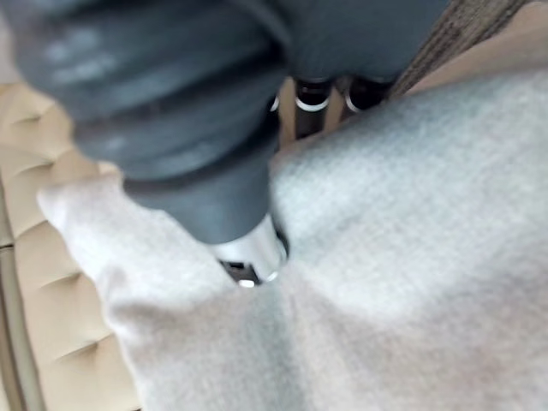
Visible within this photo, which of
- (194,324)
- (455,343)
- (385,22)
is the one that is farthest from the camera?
(194,324)

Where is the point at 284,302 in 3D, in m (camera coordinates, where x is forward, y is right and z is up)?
(0.107, 0.007, -0.036)

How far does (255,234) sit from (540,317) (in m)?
0.089

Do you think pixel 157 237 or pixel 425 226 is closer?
pixel 425 226

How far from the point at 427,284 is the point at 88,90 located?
0.359ft

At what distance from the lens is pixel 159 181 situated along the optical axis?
2.61 inches

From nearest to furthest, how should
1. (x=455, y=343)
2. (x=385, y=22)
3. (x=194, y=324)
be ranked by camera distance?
1. (x=385, y=22)
2. (x=455, y=343)
3. (x=194, y=324)

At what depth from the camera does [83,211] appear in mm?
117

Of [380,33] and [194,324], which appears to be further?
[194,324]

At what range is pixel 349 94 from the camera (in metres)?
0.104

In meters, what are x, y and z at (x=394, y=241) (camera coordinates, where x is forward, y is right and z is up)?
(0.094, 0.047, -0.009)

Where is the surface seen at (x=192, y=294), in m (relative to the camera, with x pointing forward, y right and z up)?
(0.111, -0.032, -0.034)

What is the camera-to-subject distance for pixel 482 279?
0.084 m

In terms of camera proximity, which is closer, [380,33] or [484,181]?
[380,33]

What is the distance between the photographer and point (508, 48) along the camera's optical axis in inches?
4.07

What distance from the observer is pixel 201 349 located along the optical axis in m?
0.104

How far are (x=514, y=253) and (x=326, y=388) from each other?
0.081 m

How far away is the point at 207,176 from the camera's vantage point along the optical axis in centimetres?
6.4

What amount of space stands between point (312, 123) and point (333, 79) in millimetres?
29

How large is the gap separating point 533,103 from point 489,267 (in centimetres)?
5.8

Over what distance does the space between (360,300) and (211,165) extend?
75 millimetres

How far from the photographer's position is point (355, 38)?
6.2 cm

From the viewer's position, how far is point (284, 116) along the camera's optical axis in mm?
174
